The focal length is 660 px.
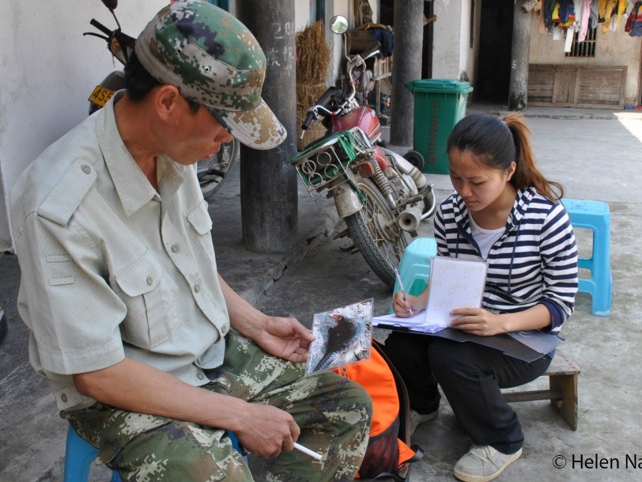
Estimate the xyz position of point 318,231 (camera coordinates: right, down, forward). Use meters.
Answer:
(-0.02, -0.07, 5.01)

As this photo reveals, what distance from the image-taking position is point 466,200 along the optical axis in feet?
7.58

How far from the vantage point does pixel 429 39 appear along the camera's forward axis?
13332mm

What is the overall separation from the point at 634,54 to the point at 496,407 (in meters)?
14.4

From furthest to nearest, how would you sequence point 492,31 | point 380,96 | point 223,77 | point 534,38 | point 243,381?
point 492,31 > point 534,38 > point 380,96 > point 243,381 > point 223,77

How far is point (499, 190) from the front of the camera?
229 cm

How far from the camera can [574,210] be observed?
3.80 meters

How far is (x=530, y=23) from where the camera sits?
1430 centimetres

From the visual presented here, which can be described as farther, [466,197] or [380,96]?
[380,96]

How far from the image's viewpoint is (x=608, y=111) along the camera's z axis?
13.9 meters

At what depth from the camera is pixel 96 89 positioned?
4067 mm

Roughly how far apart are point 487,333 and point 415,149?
17.4 ft

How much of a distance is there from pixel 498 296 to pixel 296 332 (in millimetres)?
821

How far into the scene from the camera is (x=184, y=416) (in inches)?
62.0

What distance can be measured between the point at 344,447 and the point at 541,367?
0.95 m

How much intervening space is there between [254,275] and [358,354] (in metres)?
2.19

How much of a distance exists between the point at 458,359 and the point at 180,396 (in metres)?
1.09

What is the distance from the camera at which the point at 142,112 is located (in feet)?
5.21

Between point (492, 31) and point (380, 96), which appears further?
point (492, 31)

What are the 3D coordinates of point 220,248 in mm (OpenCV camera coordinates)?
(-693, 49, 4553)

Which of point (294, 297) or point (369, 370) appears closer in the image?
point (369, 370)

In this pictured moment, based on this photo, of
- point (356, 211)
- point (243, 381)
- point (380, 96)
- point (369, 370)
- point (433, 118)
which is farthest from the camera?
point (380, 96)

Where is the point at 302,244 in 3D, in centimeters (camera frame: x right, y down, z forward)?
(-13, 2, 472)
